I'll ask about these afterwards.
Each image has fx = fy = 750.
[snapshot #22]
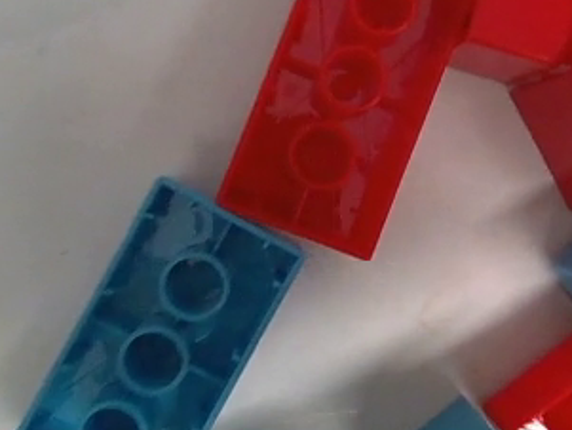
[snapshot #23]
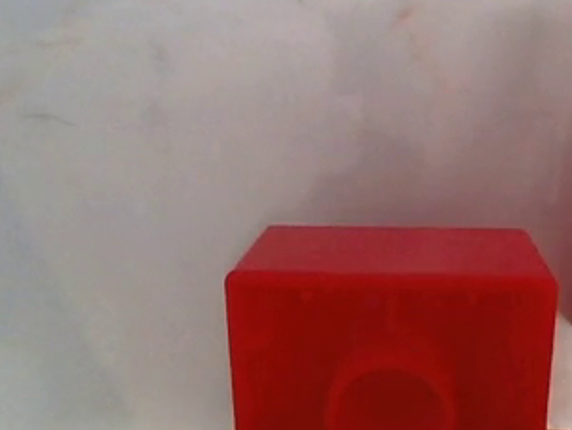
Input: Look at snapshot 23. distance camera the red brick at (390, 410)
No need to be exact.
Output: 7 centimetres
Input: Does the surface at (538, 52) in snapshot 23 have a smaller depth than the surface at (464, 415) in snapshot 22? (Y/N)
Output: Y
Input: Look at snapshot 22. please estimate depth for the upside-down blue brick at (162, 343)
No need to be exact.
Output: 15 centimetres
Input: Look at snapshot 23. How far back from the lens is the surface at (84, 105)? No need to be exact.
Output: 11 centimetres
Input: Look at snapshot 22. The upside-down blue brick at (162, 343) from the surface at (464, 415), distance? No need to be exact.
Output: 7 centimetres
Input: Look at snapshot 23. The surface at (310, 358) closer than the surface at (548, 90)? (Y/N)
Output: Y
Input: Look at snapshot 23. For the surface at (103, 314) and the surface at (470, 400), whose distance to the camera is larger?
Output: The surface at (103, 314)
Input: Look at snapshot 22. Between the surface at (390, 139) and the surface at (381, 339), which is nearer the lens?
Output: The surface at (390, 139)
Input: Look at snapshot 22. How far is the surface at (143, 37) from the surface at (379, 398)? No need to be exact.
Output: 9 centimetres
